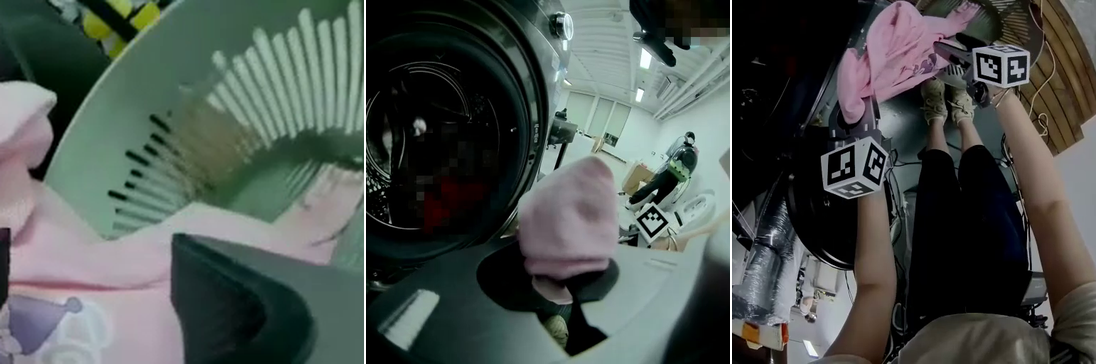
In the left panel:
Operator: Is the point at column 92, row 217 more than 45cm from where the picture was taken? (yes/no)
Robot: No
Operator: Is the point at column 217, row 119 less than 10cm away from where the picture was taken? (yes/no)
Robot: No
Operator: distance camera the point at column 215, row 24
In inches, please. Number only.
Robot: 6.5
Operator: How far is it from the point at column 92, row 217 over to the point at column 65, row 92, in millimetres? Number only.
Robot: 196
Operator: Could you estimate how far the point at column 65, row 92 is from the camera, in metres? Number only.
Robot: 0.287
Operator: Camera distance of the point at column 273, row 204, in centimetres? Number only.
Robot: 38.8
